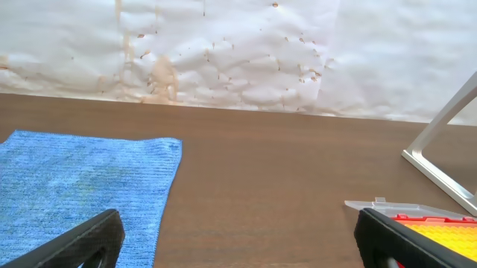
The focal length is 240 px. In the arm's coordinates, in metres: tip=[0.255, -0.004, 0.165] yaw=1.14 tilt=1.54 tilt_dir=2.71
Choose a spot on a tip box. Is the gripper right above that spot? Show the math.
Tip box: at (428, 222)
Going straight down, the gripper lands: below the picture
Gap right in the picture ~ 0.206 m
Gap up in the picture ~ 0.120 m
Picture right, in the arm's axes = (cos(yaw), sin(yaw)) = (cos(1.14), sin(1.14)) = (0.418, 0.909)
Picture up, in the arm's axes = (-sin(yaw), cos(yaw)) = (-0.909, 0.418)
Move = gap right * picture right + gap up * picture up = 0.206 * (0.418, 0.909) + 0.120 * (-0.909, 0.418) = (-0.023, 0.237) m
New position = tip + move = (0.255, -0.004) + (-0.023, 0.237) = (0.232, 0.233) m
Length of the move = sqrt((-0.023)**2 + 0.237**2) = 0.238 m
Lined up (within 0.02 m)? 0.238 >= 0.02, so no
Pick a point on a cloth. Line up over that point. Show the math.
Cloth: at (82, 179)
Going straight down, the gripper lands: below the picture
Gap right in the picture ~ -0.214 m
Gap up in the picture ~ 0.193 m
Picture right, in the arm's axes = (cos(yaw), sin(yaw)) = (cos(1.14), sin(1.14)) = (0.418, 0.909)
Picture up, in the arm's axes = (-sin(yaw), cos(yaw)) = (-0.909, 0.418)
Move = gap right * picture right + gap up * picture up = -0.214 * (0.418, 0.909) + 0.193 * (-0.909, 0.418) = (-0.265, -0.114) m
New position = tip + move = (0.255, -0.004) + (-0.265, -0.114) = (-0.010, -0.118) m
Length of the move = sqrt((-0.265)**2 + (-0.114)**2) = 0.288 m
Lined up before moving (within 0.02 m)? 0.288 >= 0.02, so no
